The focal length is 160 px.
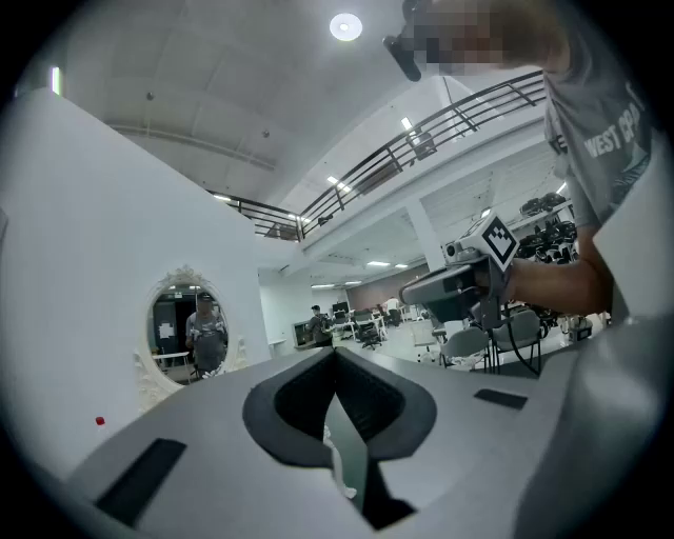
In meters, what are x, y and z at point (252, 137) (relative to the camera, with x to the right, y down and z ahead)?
(-2.082, -3.328, 2.999)

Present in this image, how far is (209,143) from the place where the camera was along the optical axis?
272.8 centimetres

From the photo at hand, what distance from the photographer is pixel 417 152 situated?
215.2 cm

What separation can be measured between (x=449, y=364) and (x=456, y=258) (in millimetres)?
1621

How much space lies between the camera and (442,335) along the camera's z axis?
2468 millimetres

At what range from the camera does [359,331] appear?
5091 millimetres

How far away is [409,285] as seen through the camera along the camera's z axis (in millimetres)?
227

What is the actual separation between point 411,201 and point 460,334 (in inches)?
66.99

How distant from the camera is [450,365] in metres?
1.197

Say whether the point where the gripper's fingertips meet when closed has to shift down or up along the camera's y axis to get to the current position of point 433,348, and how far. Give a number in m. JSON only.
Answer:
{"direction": "down", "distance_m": 1.604}

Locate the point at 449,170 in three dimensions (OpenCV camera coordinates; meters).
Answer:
(1.504, -1.337, 1.637)

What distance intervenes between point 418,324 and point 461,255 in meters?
3.086

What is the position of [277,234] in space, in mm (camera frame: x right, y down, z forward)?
(-1250, -779, 3251)

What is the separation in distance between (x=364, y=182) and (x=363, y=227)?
95.4 cm

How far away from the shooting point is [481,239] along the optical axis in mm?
173

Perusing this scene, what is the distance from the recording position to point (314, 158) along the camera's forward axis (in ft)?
11.099

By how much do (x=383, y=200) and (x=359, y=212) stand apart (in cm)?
43.7

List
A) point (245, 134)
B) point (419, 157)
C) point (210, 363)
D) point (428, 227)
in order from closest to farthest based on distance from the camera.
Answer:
point (210, 363) < point (428, 227) < point (419, 157) < point (245, 134)

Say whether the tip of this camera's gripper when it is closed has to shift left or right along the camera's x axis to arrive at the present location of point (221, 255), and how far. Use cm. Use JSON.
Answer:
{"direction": "left", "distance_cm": 71.0}

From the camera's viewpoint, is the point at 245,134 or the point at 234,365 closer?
the point at 234,365

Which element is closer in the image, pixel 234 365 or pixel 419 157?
pixel 234 365

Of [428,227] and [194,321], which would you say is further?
[428,227]

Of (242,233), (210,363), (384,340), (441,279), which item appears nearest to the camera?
(441,279)

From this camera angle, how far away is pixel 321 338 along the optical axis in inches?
143.12

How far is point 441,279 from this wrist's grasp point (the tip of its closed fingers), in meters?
0.169

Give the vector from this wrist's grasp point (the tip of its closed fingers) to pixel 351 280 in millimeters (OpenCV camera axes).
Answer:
(496, 279, 5053)

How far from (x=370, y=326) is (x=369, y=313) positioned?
50.3 centimetres
